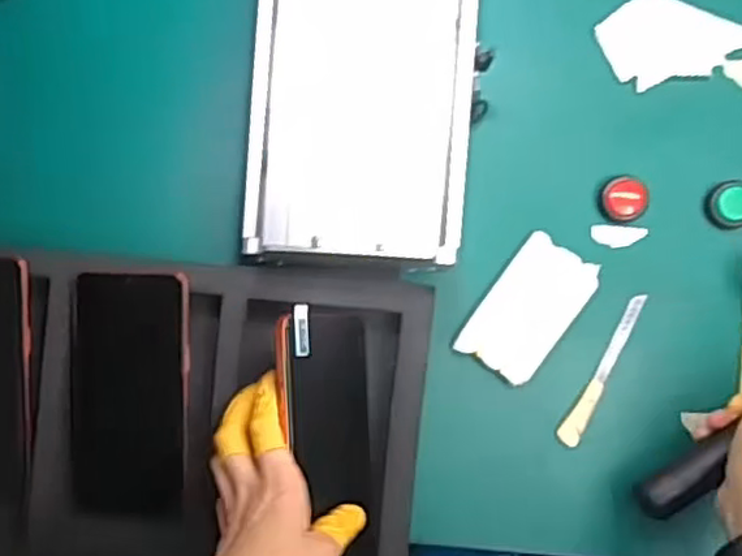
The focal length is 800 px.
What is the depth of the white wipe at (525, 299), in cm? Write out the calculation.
Edge pixels: (571, 250), (484, 367)
Physical size across the view: about 10.0 cm
Size in pixels = sqrt((571 - 484)^2 + (367 - 250)^2) = 146 px
Depth = focal length * physical size / size in pixels = 800 * 10.0 / 146 = 54.8 cm
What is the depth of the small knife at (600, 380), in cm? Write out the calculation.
Edge pixels: (646, 295), (563, 445)
Physical size across the view: about 11.8 cm
Size in pixels = sqrt((646 - 563)^2 + (445 - 295)^2) = 171 px
Depth = focal length * physical size / size in pixels = 800 * 11.8 / 171 = 55.2 cm
